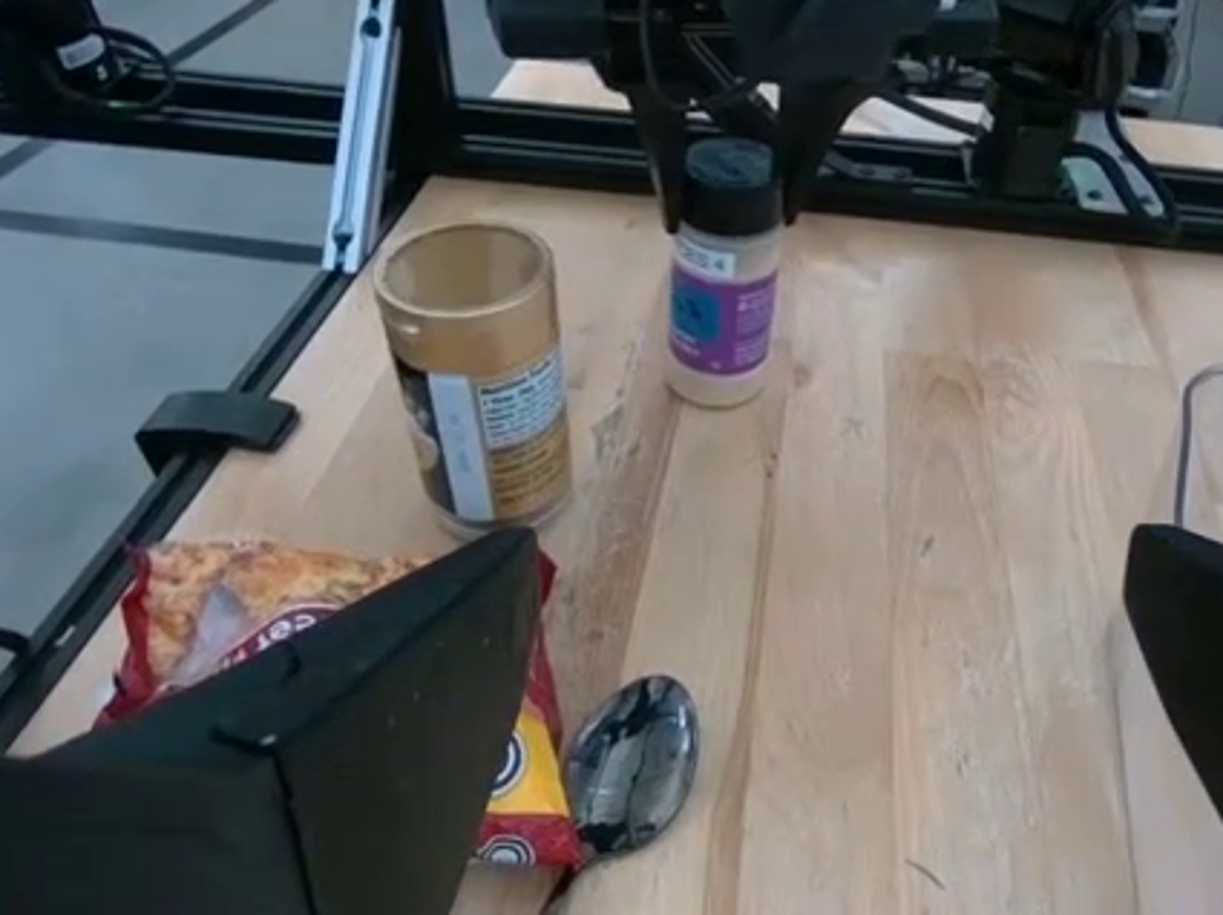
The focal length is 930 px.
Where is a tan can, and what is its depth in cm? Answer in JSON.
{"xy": [476, 372], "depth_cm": 30.0}
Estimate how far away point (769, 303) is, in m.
0.399
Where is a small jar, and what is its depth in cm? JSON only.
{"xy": [720, 283], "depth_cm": 37.5}
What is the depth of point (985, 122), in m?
0.544
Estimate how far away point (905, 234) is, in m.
0.552
